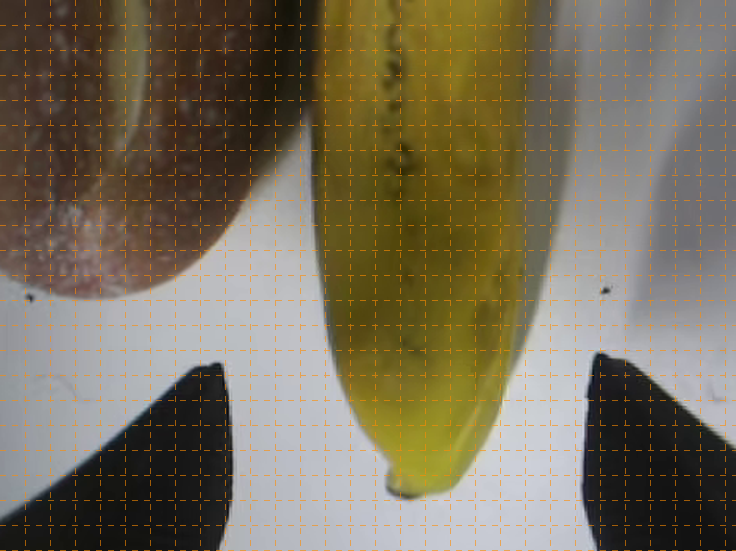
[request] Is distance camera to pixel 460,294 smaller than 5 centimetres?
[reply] no
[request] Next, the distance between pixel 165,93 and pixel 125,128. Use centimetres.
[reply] 0.8
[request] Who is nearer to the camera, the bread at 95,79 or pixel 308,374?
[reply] bread at 95,79
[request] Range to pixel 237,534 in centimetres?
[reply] 20.8
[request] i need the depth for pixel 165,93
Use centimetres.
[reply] 11.0
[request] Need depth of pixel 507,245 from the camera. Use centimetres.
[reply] 12.7
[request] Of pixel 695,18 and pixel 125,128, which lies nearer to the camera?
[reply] pixel 125,128
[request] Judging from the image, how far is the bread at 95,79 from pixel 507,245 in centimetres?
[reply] 6.7
